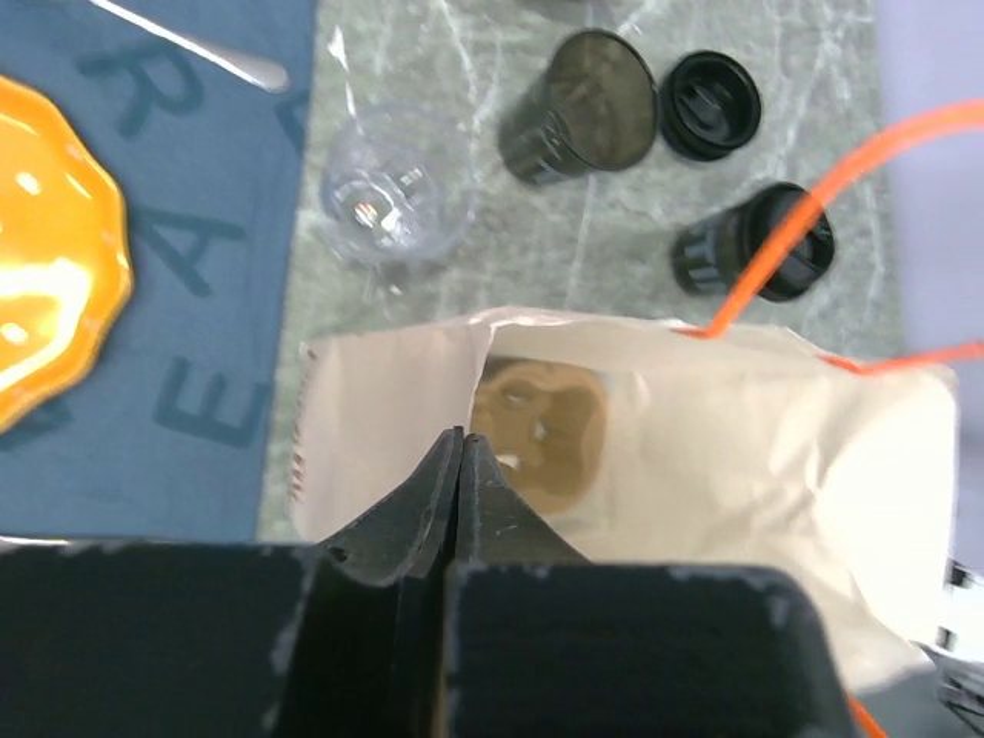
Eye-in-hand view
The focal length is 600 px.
Looking at the gripper, is the dark cup at column 586, row 119 off to its left or its right?
Options: right | left
Answer: right
what's the forward distance to the dark cup at column 586, row 119 from the fingertips along the gripper's axis
Options: 115.0 centimetres | 18.8 centimetres | 62.9 centimetres | 34.4 centimetres
Answer: 34.4 centimetres
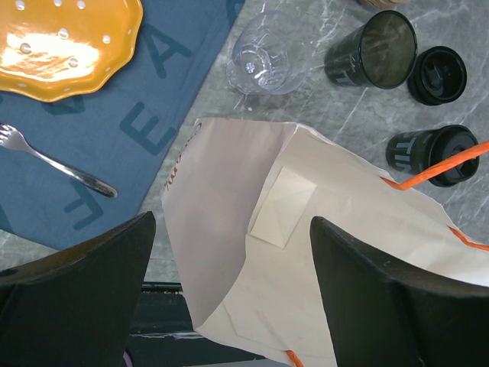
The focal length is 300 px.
Looking at the gripper, is the orange plate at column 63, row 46 off to its left or its right?
Options: right | left
Answer: left
what's the forward distance to the orange plate from the fingertips along the gripper's axis
Options: 14.3 centimetres | 23.1 centimetres | 37.4 centimetres | 60.6 centimetres
Answer: 23.1 centimetres
